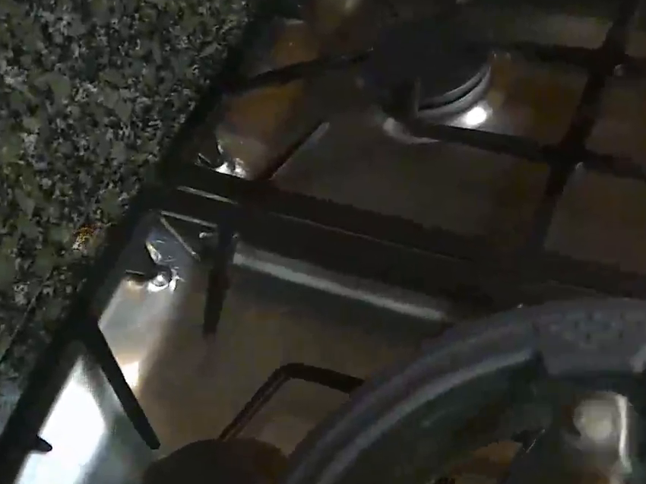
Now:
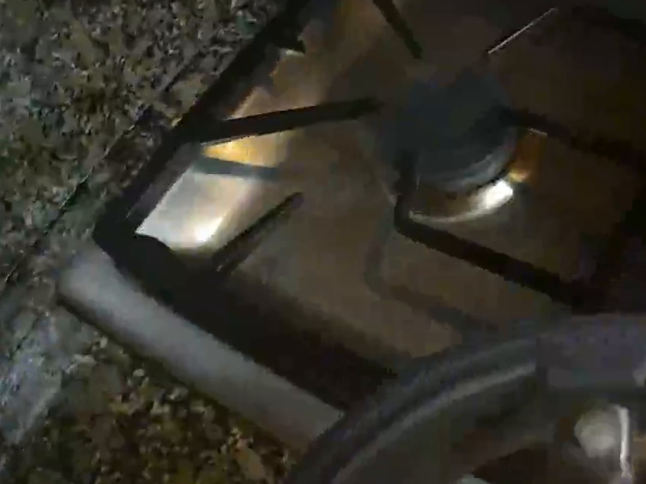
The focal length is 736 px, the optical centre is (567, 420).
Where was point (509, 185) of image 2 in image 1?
out of view
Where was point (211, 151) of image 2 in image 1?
out of view
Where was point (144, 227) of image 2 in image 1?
out of view
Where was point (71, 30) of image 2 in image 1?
out of view
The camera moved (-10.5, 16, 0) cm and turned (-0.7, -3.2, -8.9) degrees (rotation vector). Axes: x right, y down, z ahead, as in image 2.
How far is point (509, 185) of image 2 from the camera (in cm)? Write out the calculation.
Match in image 1: out of view, so can't triangulate
Depth ≈ 33.5 cm
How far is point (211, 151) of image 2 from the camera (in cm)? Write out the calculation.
Match in image 1: out of view, so can't triangulate
Depth ≈ 34.9 cm
